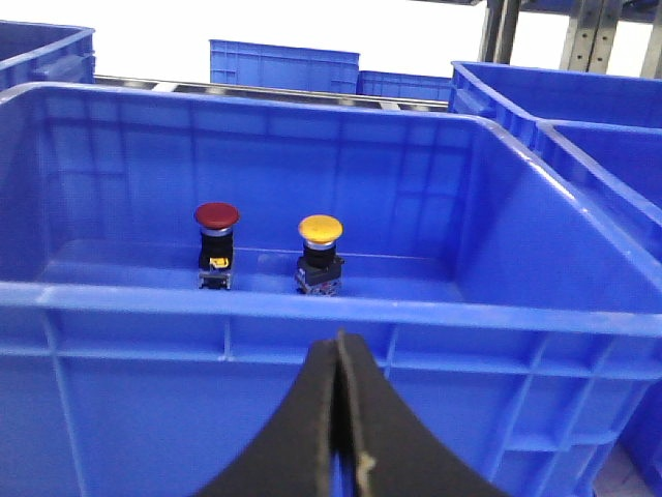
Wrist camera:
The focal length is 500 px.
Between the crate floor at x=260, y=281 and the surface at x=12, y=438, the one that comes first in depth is the surface at x=12, y=438.
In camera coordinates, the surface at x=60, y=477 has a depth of 0.24m.
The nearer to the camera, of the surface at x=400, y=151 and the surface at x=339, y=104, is the surface at x=400, y=151.
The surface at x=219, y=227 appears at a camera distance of 0.43m.
